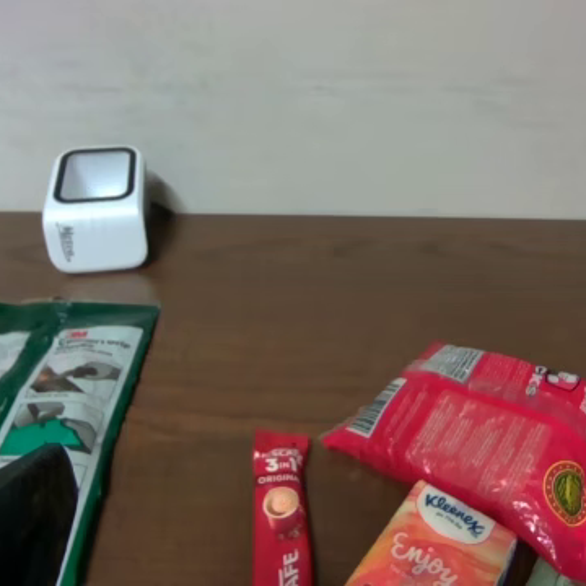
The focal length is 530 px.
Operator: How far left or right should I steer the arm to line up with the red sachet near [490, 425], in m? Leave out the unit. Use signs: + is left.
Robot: -0.083
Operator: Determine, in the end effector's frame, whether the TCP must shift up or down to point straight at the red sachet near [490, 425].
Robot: down
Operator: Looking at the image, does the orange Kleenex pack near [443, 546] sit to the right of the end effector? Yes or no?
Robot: Yes.
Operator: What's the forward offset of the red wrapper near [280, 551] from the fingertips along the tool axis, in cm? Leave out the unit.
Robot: 10.3
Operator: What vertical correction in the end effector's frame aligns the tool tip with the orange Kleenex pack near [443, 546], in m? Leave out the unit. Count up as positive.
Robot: -0.127
